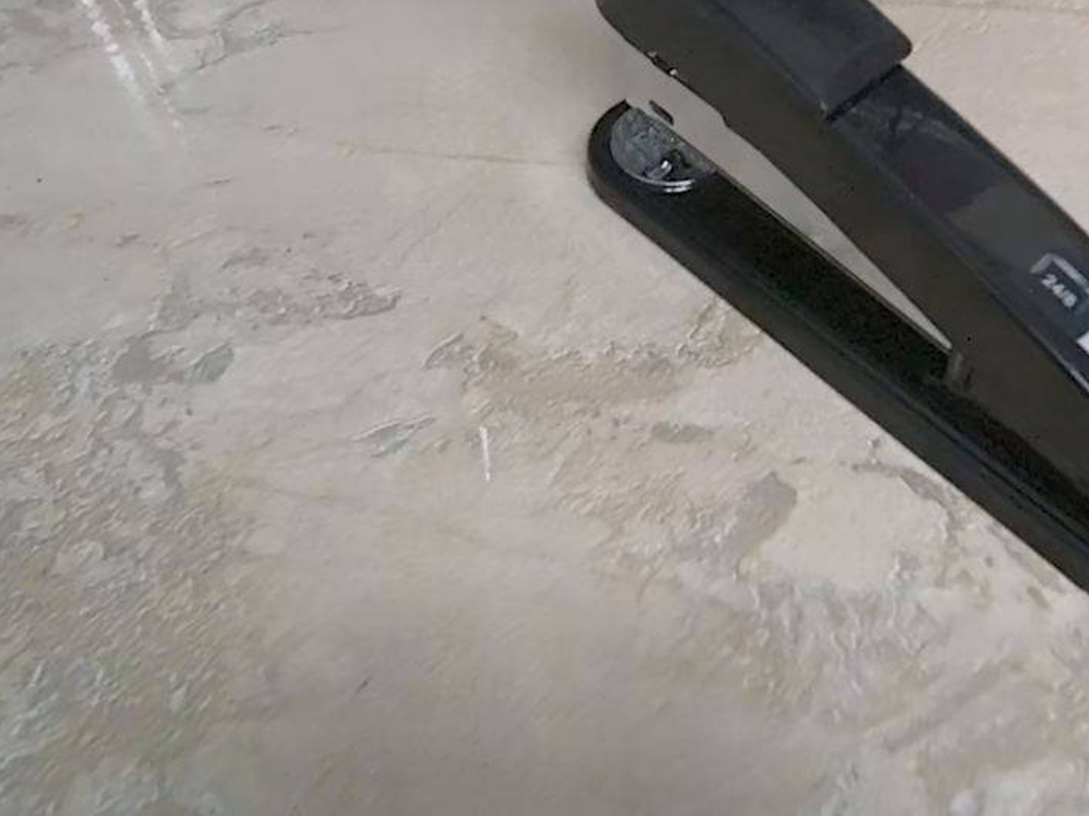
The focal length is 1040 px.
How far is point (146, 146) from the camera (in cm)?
26.5
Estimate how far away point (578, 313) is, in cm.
22.6
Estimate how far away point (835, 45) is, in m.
0.185
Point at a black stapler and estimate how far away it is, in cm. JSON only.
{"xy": [786, 161], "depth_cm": 19.2}
